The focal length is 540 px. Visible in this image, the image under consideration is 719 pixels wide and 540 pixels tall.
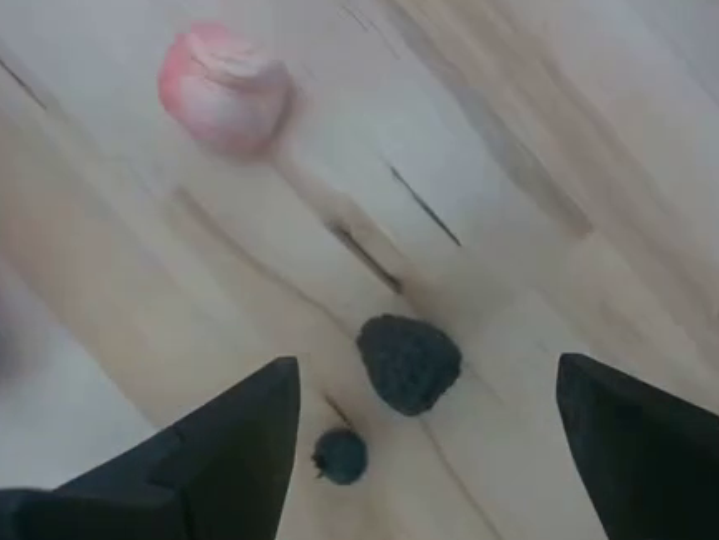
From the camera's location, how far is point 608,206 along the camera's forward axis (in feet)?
0.468

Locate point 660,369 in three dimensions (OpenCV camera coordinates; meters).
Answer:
(0.082, 0.027, 0.144)

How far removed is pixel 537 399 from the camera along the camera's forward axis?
5.80 inches

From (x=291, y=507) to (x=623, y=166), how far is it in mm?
133

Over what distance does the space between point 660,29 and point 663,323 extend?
0.078 meters

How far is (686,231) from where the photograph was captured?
0.463 ft

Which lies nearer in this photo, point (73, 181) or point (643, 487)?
point (643, 487)

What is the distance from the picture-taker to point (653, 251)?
142mm

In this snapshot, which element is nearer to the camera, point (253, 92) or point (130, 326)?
point (253, 92)

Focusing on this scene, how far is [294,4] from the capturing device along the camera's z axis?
14.8 cm

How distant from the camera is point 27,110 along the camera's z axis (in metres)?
0.157

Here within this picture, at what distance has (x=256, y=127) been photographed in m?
0.137

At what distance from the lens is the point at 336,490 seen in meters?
0.154

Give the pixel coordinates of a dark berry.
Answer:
(410, 366)

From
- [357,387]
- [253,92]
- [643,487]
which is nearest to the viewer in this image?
[643,487]

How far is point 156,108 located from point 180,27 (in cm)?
2.3

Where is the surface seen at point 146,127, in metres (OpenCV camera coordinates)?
(-0.060, -0.040, 0.154)

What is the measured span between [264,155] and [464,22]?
64 millimetres

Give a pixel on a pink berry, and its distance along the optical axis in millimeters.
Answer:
(226, 88), 129 millimeters
